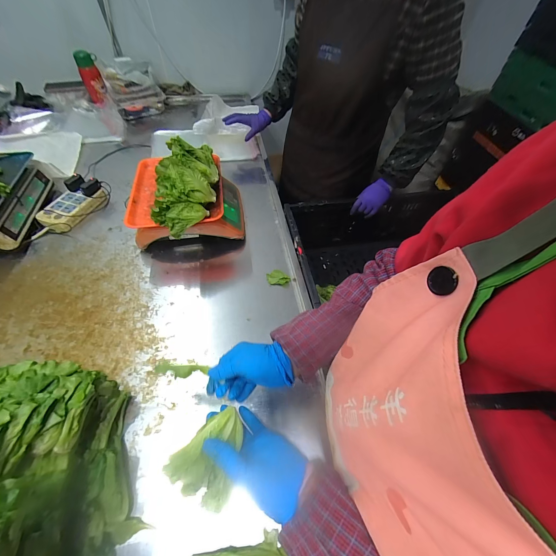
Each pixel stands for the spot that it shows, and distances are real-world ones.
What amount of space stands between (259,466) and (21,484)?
0.850ft

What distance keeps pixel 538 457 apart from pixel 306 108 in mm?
895

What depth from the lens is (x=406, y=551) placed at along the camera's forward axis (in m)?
0.20

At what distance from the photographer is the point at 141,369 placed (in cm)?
53.8

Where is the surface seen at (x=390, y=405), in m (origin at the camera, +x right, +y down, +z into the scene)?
(0.084, 0.096, 0.194)

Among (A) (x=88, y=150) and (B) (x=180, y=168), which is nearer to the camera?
(B) (x=180, y=168)

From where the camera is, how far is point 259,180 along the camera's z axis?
1071 millimetres

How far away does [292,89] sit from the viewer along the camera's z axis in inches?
34.65

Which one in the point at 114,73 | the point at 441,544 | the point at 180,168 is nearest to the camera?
the point at 441,544

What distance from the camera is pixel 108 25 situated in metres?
1.09

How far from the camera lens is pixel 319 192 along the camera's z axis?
3.013 ft

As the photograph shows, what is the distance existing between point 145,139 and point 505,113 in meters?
1.36

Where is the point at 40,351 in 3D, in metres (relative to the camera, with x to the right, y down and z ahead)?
(-0.507, 0.157, 0.554)

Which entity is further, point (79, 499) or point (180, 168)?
point (180, 168)

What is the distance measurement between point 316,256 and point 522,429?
2.725ft

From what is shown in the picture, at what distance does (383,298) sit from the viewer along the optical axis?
0.28 meters

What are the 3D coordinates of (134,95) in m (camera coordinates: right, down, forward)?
(-0.619, -0.789, 1.122)

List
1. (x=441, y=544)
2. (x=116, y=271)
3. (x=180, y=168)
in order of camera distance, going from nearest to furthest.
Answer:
(x=441, y=544)
(x=180, y=168)
(x=116, y=271)

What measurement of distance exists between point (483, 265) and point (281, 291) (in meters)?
0.50

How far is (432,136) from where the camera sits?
0.71 metres

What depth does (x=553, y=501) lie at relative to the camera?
0.420 feet

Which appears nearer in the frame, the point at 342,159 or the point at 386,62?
the point at 386,62

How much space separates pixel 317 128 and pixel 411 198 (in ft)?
1.26
